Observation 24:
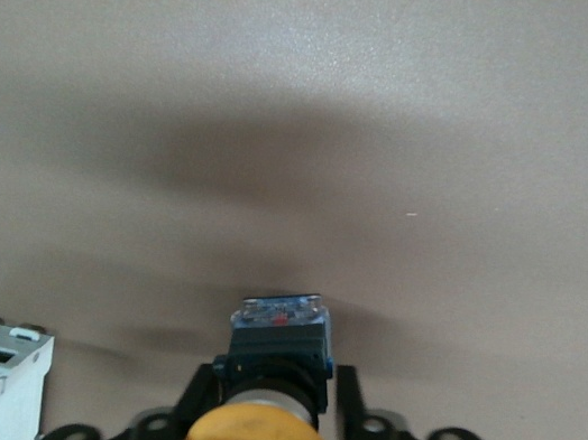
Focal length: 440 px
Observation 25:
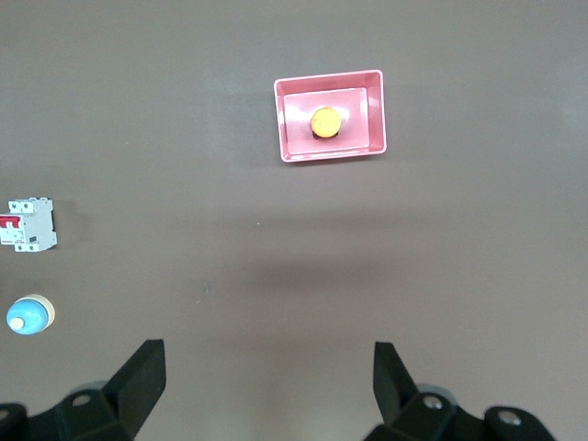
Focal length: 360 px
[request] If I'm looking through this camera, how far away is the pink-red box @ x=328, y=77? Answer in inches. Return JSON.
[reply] {"result_in": 18.6}
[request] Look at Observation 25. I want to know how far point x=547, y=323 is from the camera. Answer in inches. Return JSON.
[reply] {"result_in": 23.6}
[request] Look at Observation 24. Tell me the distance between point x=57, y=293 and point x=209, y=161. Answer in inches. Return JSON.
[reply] {"result_in": 3.2}
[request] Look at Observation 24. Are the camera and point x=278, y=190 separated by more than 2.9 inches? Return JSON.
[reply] {"result": true}
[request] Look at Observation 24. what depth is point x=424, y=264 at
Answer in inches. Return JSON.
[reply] {"result_in": 6.7}
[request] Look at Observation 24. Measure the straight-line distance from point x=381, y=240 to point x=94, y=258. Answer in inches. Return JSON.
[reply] {"result_in": 4.4}
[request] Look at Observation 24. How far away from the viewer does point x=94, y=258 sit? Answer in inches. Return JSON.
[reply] {"result_in": 6.7}
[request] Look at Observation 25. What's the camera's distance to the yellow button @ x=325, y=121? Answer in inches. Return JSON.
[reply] {"result_in": 18.2}
